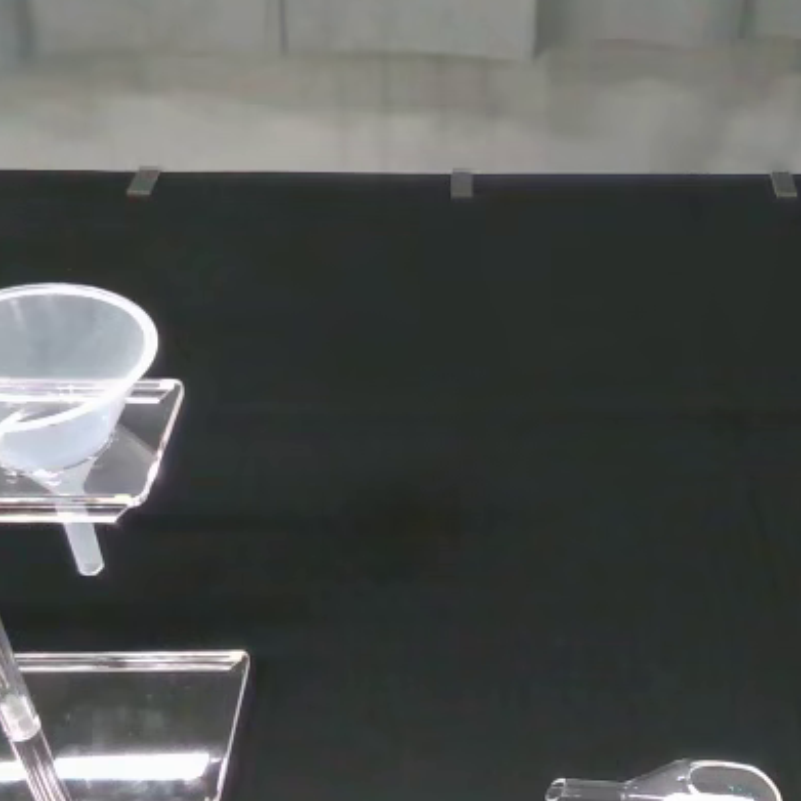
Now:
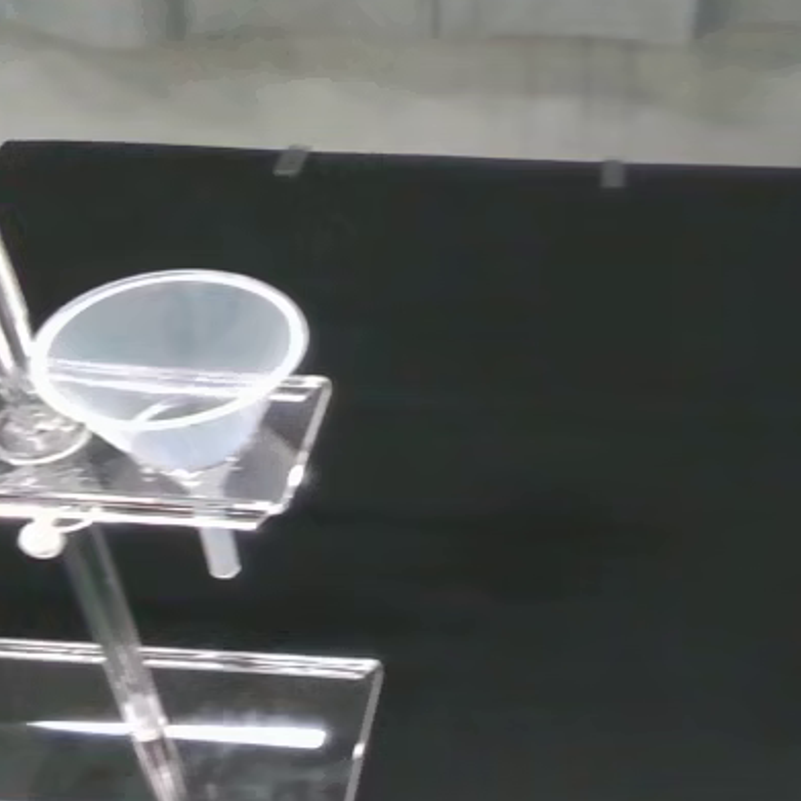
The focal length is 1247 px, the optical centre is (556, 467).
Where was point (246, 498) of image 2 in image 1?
[106, 493]
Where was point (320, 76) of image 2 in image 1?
[173, 96]
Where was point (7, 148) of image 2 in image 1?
out of view
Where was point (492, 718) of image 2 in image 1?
[359, 697]
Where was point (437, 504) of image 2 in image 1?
[301, 503]
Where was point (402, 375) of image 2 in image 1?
[263, 383]
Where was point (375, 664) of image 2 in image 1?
[243, 655]
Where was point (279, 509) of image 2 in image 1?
[137, 501]
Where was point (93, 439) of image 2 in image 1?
out of view
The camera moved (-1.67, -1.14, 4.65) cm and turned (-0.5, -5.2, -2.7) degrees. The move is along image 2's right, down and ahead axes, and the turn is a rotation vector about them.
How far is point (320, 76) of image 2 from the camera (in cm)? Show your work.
In image 1: (173, 96)
Lens distortion: small
Without the rotation = (173, 96) rotated by (0.5, 5.2, 2.7) degrees = (311, 78)
Parallax in x = 311 - 320 = -9 px, too small to triangulate
Depth ≈ 128.3 cm
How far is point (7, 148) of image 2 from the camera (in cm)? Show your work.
In image 1: out of view, so can't triangulate
Depth ≈ 102.3 cm
